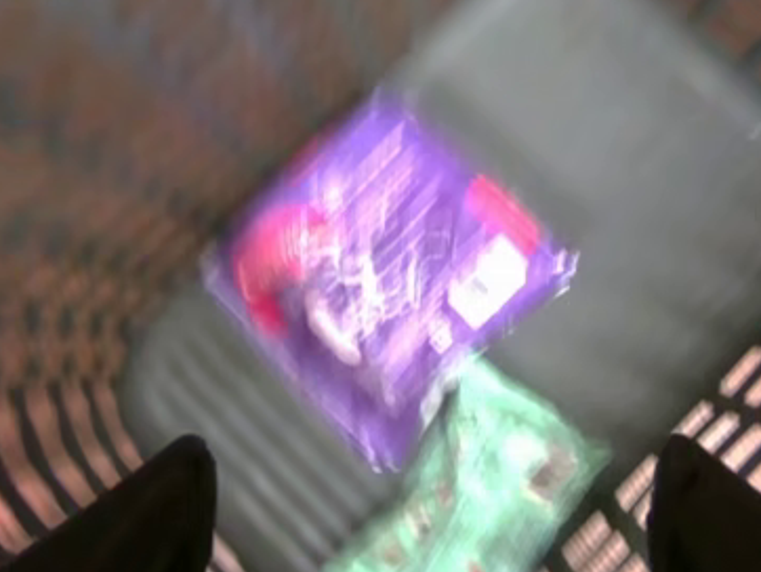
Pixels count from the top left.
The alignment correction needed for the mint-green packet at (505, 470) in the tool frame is 4 cm right and 18 cm down.
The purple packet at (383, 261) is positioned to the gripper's left.
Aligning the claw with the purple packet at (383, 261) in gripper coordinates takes 2 cm left and 9 cm down.
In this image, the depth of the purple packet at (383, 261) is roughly 33 cm.
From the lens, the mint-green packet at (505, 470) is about 33 cm away.
